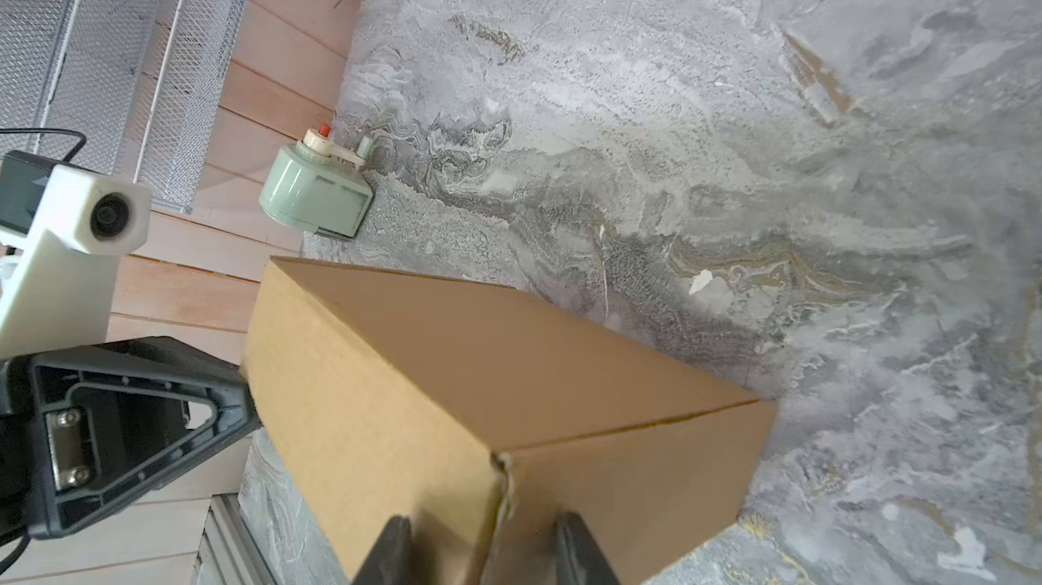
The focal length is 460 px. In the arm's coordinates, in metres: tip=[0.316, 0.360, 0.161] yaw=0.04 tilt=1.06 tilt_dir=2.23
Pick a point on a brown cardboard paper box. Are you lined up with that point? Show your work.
Brown cardboard paper box: pixel (457, 408)
Going straight down, the gripper lands at: (476, 540)
Error right in the picture ≈ 0.002 m
Error up in the picture ≈ 0.024 m
Picture right, in the arm's axes = (cos(yaw), sin(yaw)) = (cos(0.04), sin(0.04)) = (0.999, 0.040)
Picture up, in the arm's axes = (-sin(yaw), cos(yaw)) = (-0.040, 0.999)
Move = error right * picture right + error up * picture up = 0.002 * (0.999, 0.040) + 0.024 * (-0.040, 0.999) = (0.001, 0.024) m
Goal = tip + move = (0.316, 0.360) + (0.001, 0.024) = (0.317, 0.384) m
Distance to move = sqrt(0.001^2 + 0.024^2) = 0.024 m
Lined up (within 0.02 m)? 0.024 >= 0.02, so no
